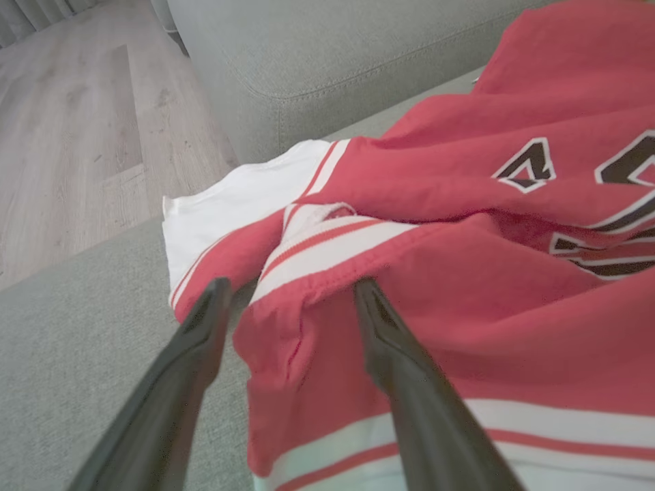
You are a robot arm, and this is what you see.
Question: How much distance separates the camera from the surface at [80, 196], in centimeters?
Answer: That's 88.0 centimeters.

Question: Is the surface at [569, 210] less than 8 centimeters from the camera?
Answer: No

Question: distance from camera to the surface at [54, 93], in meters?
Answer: The surface at [54, 93] sits about 1.405 meters away.

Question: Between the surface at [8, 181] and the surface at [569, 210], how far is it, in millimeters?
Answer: My estimate is 1481 millimeters.

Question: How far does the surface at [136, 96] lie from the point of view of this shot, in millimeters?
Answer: 1214 millimeters or so.

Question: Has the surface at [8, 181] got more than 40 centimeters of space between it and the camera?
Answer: Yes

